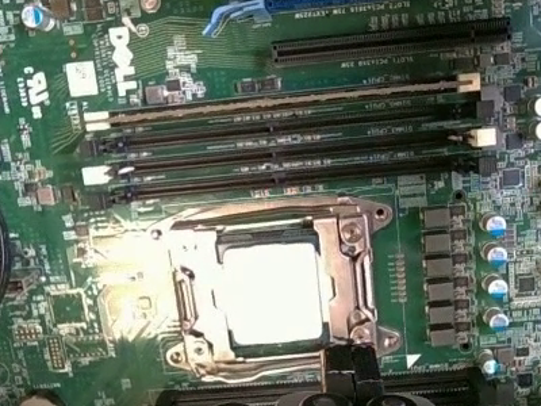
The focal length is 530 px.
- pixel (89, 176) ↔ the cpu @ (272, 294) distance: 8.6 centimeters
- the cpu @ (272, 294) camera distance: 22.1 centimeters
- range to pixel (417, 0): 20.1 centimeters
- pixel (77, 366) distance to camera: 24.6 centimeters
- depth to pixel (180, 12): 21.1 centimeters
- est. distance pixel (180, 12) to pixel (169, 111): 3.9 centimeters
